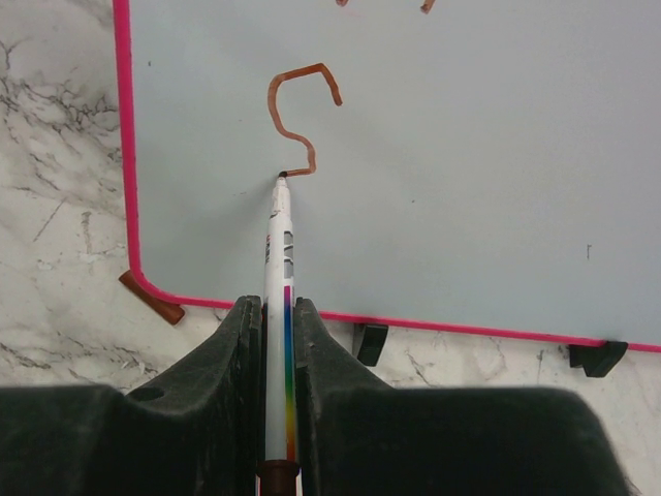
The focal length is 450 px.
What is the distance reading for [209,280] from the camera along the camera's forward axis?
9.35 inches

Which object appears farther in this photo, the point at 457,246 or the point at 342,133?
the point at 457,246

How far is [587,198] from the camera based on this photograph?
8.90 inches

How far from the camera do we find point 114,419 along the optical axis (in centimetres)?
3.5

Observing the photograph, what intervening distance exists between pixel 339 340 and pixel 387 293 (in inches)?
1.98

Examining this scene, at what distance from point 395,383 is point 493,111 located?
0.172 metres

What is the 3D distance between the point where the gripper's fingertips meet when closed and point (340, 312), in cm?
11.5

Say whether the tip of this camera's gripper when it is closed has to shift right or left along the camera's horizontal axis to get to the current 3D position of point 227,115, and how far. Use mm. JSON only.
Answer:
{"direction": "left", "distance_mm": 26}

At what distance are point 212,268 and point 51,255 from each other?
4.14 inches

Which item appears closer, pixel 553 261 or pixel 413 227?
pixel 413 227

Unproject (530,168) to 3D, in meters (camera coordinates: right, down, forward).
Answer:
(0.091, -0.036, 0.213)

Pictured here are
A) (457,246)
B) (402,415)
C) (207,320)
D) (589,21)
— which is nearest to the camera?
(402,415)

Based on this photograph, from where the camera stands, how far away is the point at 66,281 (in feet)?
0.824

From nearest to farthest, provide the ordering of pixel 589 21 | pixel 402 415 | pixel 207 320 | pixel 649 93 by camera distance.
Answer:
pixel 402 415
pixel 589 21
pixel 649 93
pixel 207 320

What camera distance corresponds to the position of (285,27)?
165 mm

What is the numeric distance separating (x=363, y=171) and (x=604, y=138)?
10.7cm

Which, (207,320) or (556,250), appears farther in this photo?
(207,320)

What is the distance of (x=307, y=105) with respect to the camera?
18.5 cm

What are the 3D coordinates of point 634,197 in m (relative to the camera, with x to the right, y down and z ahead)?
(0.147, -0.024, 0.228)

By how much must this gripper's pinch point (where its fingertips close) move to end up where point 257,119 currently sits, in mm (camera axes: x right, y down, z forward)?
(-14, -74, 38)

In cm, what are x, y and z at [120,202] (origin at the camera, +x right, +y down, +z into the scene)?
(-13.1, -2.9, 26.9)

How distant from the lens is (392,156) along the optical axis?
20.3 centimetres

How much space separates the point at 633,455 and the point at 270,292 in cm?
30.7

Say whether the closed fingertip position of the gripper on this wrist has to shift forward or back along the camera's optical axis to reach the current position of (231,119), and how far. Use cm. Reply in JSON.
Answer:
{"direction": "forward", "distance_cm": 3.7}

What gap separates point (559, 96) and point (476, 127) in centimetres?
3.4

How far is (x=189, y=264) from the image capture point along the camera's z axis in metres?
0.229

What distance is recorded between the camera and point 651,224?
23.9 centimetres
